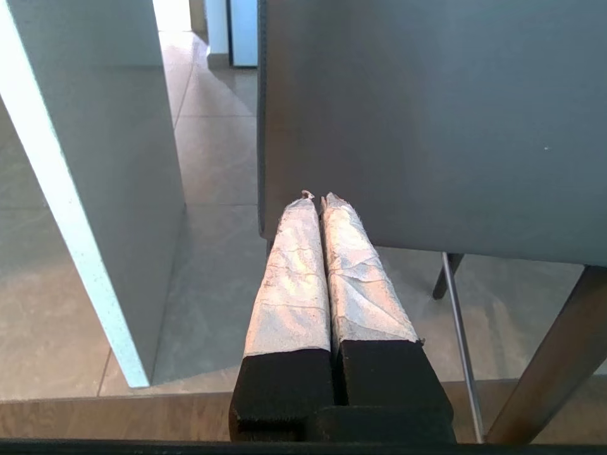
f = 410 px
Give the depth of the spot at (45, 177) relative to the camera. Report lengths in inches. Return JSON. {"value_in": 18}
The spot at (413, 310) further away than the grey stool at (470, 127)? Return JSON. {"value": true}
Given the spot at (186, 57) and the spot at (464, 281), return the one farther from the camera. Return JSON. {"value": "spot at (186, 57)"}
Determine the distance from the spot at (464, 281) to the grey stool at (470, 127). Report lengths in inches. Return JSON. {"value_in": 34}
depth from camera for the spot at (429, 198)
Report lengths in inches. Return JSON. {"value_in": 13}
Does the spot at (220, 143) sit beyond the 30 inches mark from the camera? Return JSON. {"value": true}
